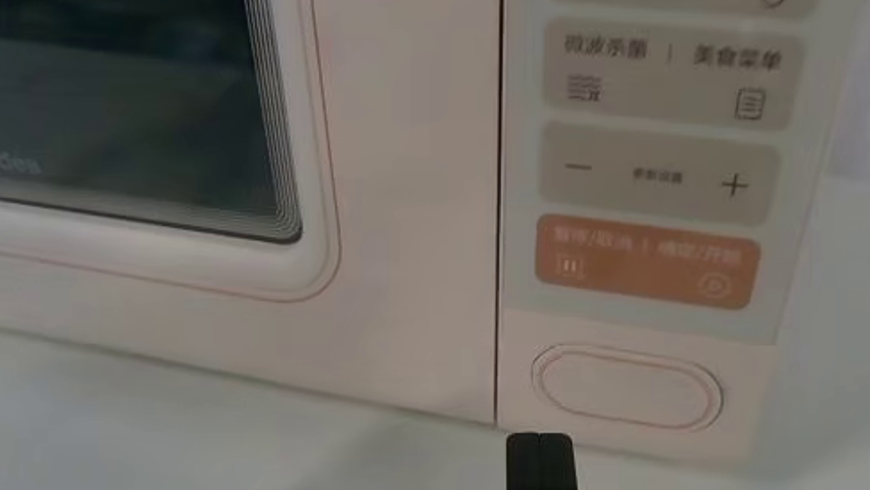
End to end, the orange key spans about 6 centimeters.
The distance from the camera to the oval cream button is 21 centimeters.
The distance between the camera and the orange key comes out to 19 centimeters.
